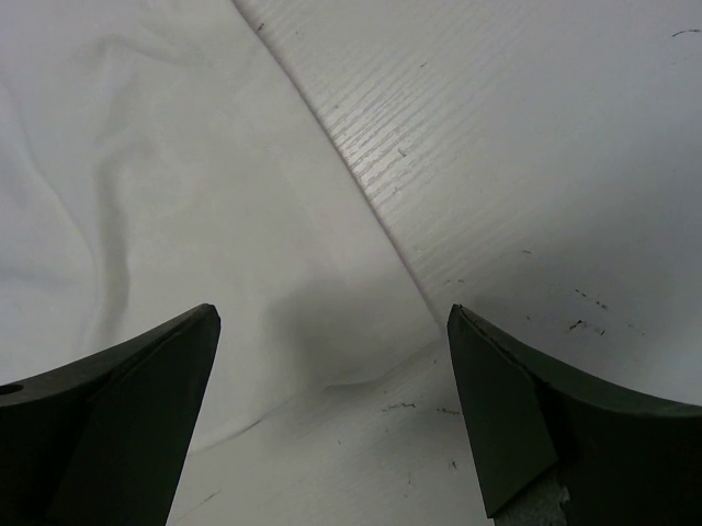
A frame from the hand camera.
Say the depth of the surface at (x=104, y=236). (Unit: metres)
0.211 metres
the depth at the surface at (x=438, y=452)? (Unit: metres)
0.198 metres
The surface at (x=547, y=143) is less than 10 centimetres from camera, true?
no
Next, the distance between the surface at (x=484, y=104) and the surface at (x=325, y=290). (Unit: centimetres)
10.3 centimetres
